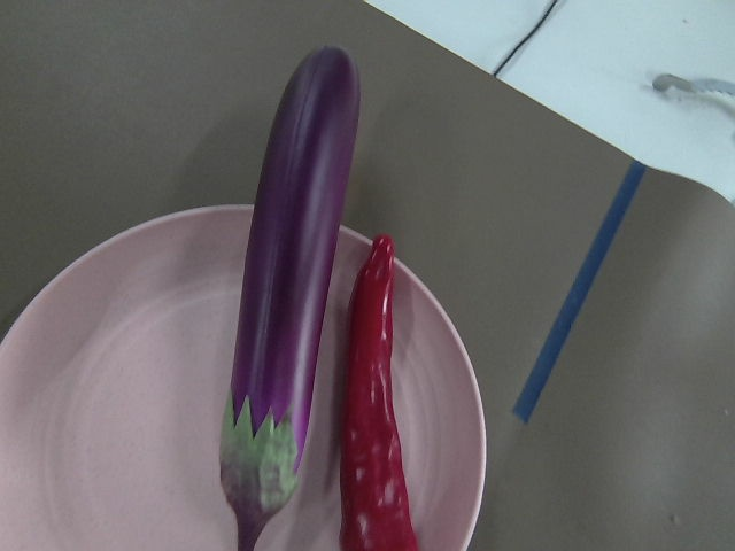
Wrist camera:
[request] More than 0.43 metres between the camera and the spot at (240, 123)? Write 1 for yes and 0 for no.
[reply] 0
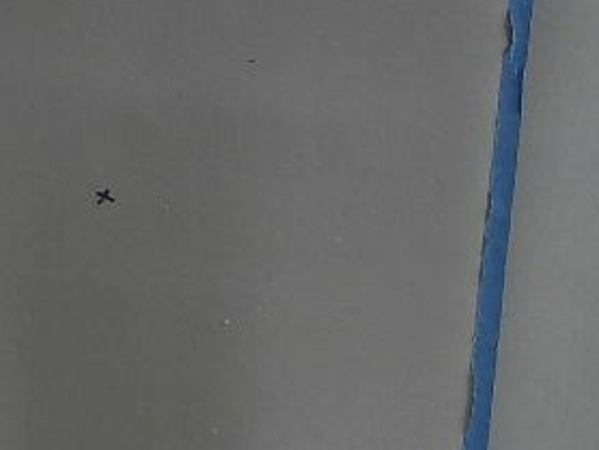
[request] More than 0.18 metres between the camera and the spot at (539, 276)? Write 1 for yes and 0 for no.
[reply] 1
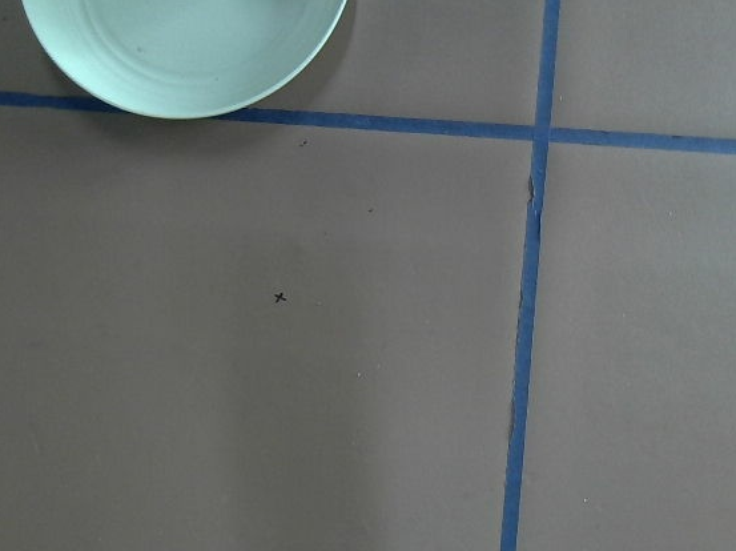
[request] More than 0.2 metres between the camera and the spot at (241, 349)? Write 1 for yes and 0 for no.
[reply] 1
